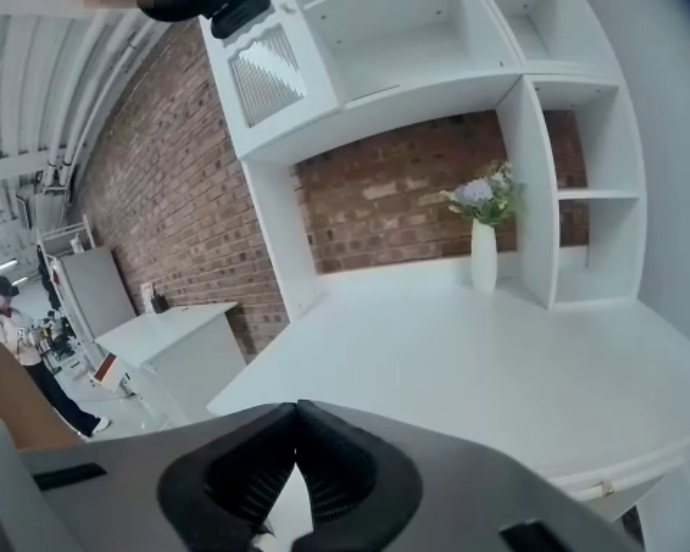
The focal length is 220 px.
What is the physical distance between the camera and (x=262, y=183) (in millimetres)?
574

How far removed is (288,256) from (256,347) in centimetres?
77.8

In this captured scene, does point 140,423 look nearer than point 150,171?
No

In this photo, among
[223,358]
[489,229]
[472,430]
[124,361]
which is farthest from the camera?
[223,358]

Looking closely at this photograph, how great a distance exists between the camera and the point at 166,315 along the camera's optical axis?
3.700ft

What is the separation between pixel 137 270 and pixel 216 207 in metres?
1.23

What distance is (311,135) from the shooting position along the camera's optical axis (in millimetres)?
514

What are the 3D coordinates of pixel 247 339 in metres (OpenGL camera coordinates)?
(-0.569, -0.382, -1.168)

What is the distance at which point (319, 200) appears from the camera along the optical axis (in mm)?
799

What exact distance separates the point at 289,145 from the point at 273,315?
0.79m

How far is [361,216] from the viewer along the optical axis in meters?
0.78

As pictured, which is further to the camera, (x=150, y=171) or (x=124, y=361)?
(x=150, y=171)

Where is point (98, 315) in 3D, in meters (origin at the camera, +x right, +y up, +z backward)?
(-2.106, -0.314, -1.128)

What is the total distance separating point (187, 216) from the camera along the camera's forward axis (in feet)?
3.27

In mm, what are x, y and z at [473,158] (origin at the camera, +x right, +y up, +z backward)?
(416, 367, -625)

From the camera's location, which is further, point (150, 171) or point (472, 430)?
point (150, 171)

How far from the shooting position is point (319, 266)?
88.8 centimetres

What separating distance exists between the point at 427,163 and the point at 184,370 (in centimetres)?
123.0

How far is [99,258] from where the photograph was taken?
1.21 m

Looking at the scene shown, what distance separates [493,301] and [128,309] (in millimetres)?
2595

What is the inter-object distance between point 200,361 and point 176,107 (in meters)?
1.35

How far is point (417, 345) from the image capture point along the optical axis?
1.418 ft

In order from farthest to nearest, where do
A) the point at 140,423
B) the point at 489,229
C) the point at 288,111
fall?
the point at 140,423 → the point at 489,229 → the point at 288,111
